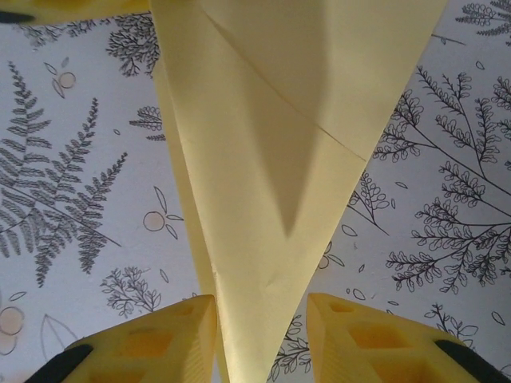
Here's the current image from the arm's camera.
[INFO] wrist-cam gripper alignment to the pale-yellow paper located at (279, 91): 0.8 centimetres to the right, 5.5 centimetres up
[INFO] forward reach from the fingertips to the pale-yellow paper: 6.2 centimetres
